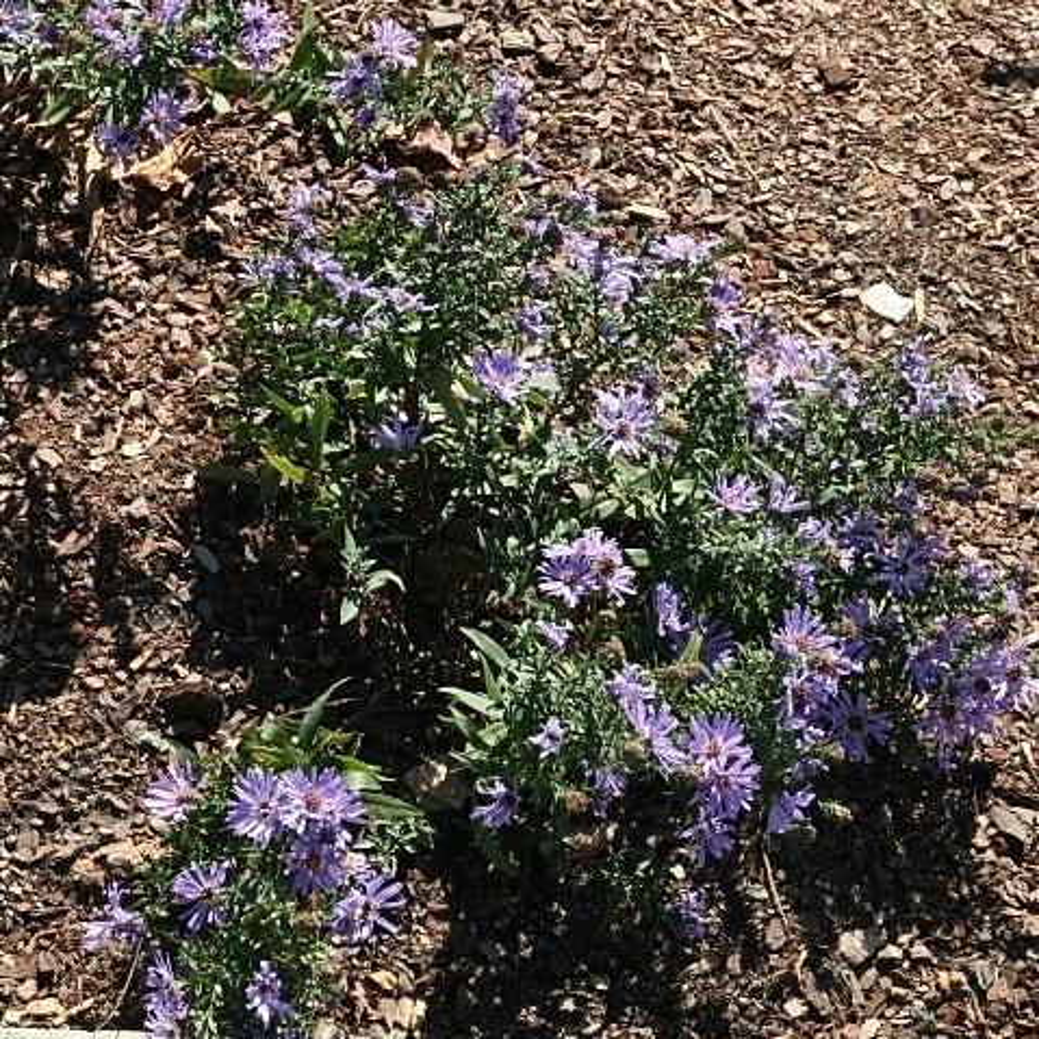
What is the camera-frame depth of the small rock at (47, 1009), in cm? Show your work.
Edge pixels: (25, 1011), (65, 1011)
Physical size across the line of sight ≈ 8.2 cm
Apparent size = 65 - 25 = 40 px
Focal length ≈ 1810 px
Depth = focal length * physical size / apparent size = 1810 * 8.2 / 40 = 371.0 cm
